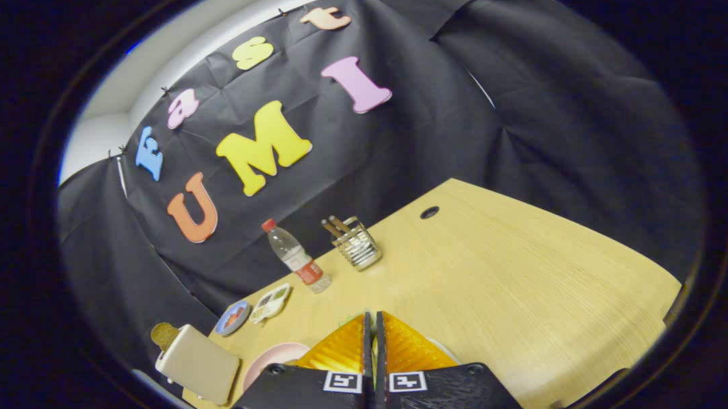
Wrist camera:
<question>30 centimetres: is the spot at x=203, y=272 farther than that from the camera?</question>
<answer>yes</answer>
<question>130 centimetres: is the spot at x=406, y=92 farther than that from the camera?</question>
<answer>no</answer>
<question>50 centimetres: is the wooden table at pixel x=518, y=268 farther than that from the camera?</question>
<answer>no</answer>
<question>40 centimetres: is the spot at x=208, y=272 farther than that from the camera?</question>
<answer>yes</answer>
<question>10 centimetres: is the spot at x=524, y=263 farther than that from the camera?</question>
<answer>yes</answer>
